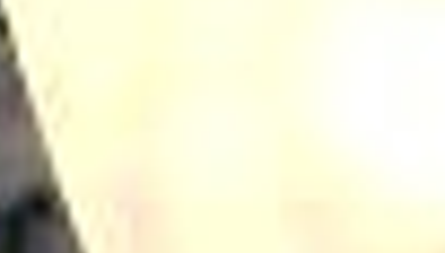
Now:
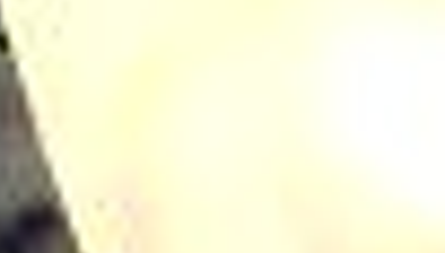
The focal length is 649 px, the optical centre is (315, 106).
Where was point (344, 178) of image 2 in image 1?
[352, 186]
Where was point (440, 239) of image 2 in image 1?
out of view
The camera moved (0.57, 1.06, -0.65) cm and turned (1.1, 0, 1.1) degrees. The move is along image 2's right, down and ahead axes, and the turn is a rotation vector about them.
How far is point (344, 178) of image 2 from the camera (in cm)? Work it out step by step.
Match in image 1: (352, 186)
Lens distortion: small
Corrected for the turn = (352, 186) rotated by (-1.1, 0, -1.1) degrees = (354, 198)
Disparity in y = 198 - 178 = 20 px
Pixels from centre = 198 - 106 = 92 px
Depth = (focal length * move down - pixels from centre * move ahead) / disparity = (649 * 1.06 - 92 * (-0.65)) / 20 = (687.94 - (-59.8)) / 20 = 747.74 / 20 = 37.4 cm
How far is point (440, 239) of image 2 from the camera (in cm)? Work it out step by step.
Match in image 1: out of view, so can't triangulate
Estimated depth ~ 35.8 cm
